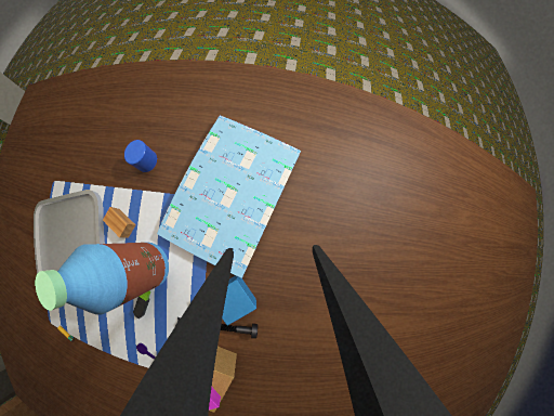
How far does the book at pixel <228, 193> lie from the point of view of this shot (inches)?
Roughly 11.4 in
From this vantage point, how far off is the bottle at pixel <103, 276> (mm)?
Roughly 141 mm
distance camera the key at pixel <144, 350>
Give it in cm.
Roughly 25.9 cm
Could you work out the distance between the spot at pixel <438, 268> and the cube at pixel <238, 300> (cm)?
Roughly 37.3 cm
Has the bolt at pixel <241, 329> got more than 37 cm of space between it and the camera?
No
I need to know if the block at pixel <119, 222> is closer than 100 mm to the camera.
No
